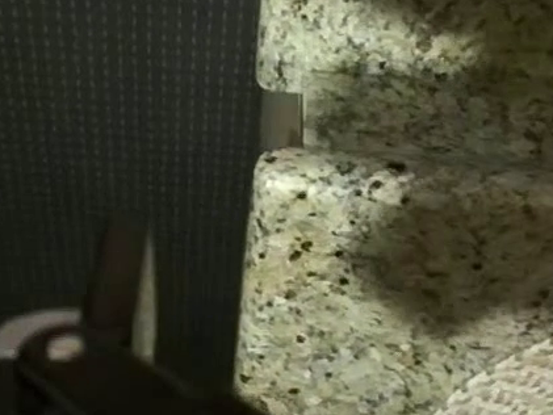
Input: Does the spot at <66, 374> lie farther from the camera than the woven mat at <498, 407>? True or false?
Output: False.
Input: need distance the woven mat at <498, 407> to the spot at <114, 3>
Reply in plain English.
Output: The direct distance between the woven mat at <498, 407> and the spot at <114, 3> works out to 105.8cm.
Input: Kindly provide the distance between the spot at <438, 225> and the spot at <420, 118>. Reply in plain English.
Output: The real-world distance between the spot at <438, 225> and the spot at <420, 118> is approximately 8.1cm.
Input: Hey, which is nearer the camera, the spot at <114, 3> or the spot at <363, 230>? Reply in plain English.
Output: Comparing how far the spot at <114, 3> and the spot at <363, 230> are from the camera, the nearer is the spot at <363, 230>.
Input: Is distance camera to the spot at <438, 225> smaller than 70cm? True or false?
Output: True.
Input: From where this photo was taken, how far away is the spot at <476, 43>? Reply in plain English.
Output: The distance between the lens and the spot at <476, 43> is 59.5cm.
